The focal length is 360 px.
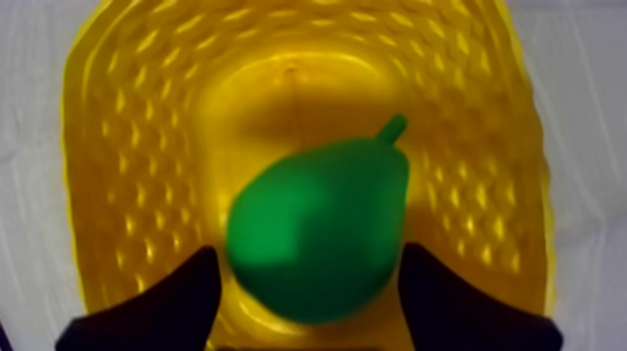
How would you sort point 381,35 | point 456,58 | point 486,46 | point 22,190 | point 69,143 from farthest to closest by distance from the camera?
point 22,190, point 381,35, point 456,58, point 486,46, point 69,143

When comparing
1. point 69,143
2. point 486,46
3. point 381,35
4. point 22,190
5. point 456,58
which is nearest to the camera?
point 69,143

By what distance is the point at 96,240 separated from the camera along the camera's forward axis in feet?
0.397

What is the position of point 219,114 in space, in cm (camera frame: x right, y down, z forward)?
(-6.2, -3.7, 20.8)

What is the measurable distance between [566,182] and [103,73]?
0.930ft

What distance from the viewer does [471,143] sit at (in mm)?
162

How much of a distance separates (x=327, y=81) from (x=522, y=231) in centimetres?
13.6

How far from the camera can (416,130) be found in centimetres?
20.2

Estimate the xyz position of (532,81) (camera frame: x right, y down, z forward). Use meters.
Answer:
(0.147, -0.067, 0.220)

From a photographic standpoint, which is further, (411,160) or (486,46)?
(411,160)

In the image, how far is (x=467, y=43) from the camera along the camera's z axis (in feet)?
0.478

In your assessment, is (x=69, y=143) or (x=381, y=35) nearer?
(x=69, y=143)

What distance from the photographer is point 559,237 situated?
8.40 inches

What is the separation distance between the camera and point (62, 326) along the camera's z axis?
0.205 metres

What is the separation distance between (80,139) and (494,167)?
17.4 centimetres

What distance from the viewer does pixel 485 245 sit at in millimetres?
159

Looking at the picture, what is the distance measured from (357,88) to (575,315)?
23.0cm

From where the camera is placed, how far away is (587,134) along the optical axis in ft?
0.717

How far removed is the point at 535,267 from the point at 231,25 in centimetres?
18.3

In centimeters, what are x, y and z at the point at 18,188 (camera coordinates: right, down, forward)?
(-24.2, 0.9, 21.2)

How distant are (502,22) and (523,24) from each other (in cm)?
14.1

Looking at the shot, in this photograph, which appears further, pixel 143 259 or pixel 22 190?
pixel 22 190

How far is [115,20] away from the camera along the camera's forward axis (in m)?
0.120
